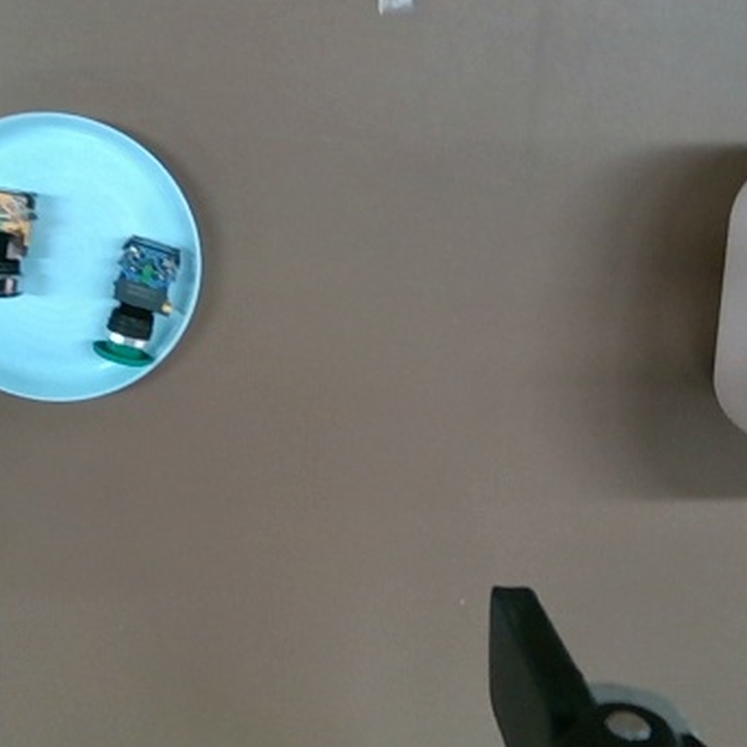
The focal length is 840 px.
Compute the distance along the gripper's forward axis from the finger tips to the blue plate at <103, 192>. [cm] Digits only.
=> 37.9
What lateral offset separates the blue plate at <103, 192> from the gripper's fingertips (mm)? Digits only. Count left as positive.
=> +115
